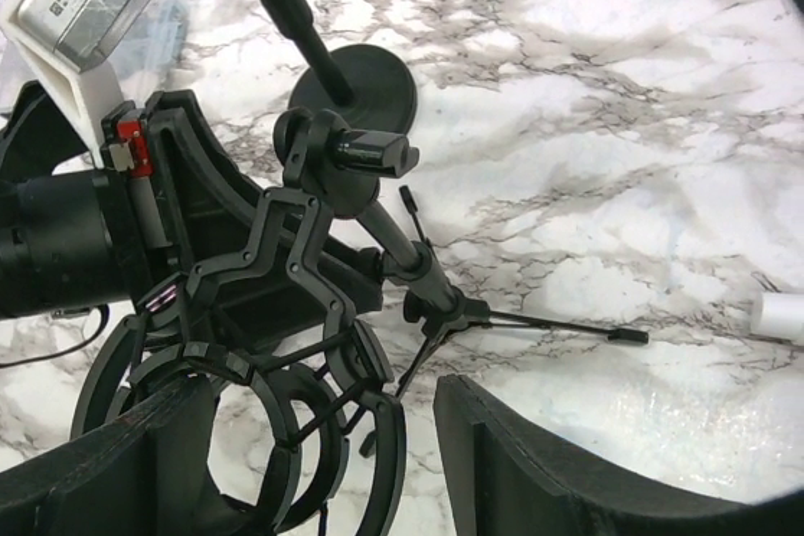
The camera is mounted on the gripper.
Give the lateral move that would center the gripper on the clip stand at (360, 81). Give it in cm. A rough figure will do. Positive means right. +2
Teleop check — nudging the hand 80 cm forward, would it still be short of the clip stand at (360, 81)? No.
